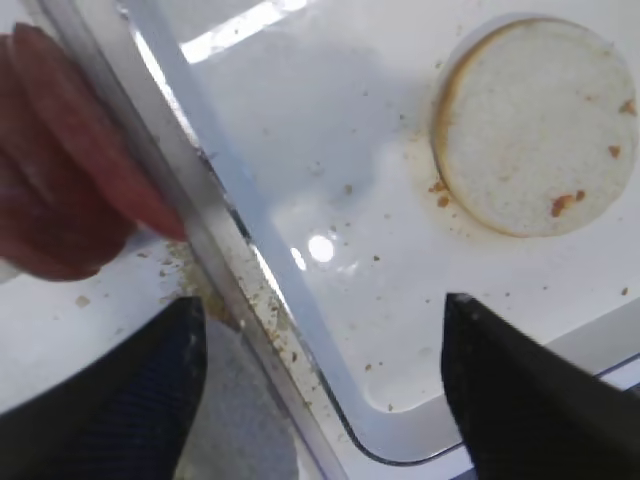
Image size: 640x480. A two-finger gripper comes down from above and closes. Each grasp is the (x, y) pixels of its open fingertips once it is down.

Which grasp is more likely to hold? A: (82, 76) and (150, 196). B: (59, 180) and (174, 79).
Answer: B

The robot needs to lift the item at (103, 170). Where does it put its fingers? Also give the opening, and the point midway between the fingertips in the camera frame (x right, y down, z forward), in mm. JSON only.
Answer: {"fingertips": [[76, 165], [164, 109]], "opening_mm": 35, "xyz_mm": [-68, -27, 166]}

